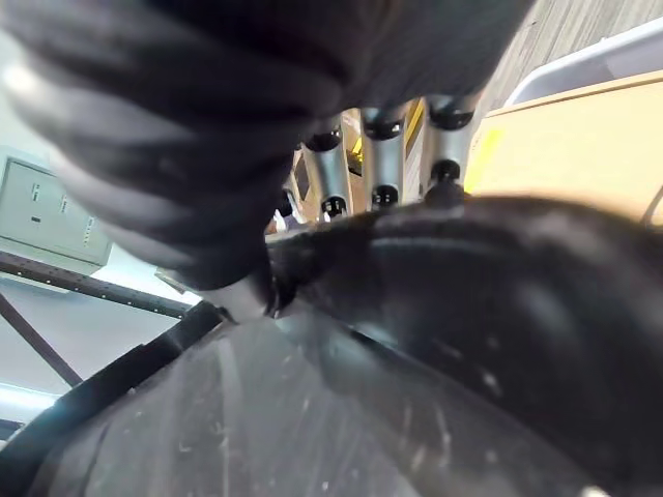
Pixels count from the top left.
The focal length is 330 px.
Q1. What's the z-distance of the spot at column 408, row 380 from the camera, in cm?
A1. 8.0 cm.

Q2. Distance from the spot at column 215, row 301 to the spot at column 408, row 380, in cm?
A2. 5.6 cm.

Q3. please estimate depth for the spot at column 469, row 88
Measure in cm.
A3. 8.9 cm.

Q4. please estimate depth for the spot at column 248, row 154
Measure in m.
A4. 0.061 m.

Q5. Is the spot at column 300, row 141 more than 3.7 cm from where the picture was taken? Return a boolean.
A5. True

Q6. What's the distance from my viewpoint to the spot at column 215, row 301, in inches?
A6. 3.8 in.

